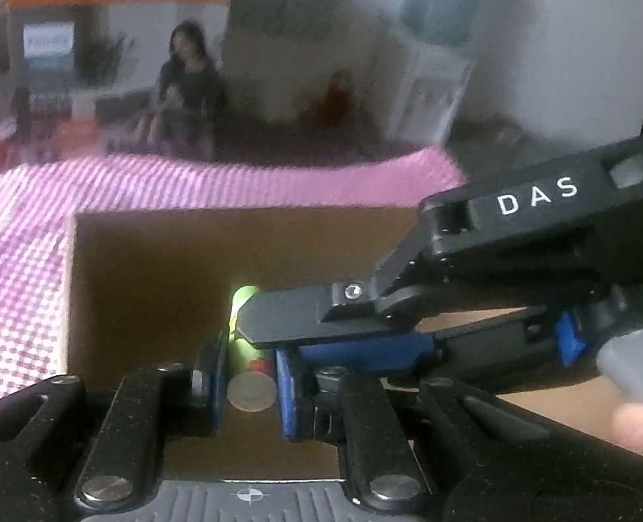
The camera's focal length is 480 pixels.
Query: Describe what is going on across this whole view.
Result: A black gripper with blue parts reaches over an open brown box, with a small green cylindrical item between its jaws. The box sits on a pink and white checked cloth. In the blurry background, a person with dark hair is seated in a room with pale walls.
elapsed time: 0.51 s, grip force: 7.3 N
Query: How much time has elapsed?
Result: 0.51 s
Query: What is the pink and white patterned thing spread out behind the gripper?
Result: It is a checked cloth.
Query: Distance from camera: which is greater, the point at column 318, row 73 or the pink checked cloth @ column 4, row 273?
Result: the point at column 318, row 73
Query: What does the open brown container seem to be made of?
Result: It seems to be made of cardboard.
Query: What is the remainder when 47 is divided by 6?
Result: The remainder is 5.
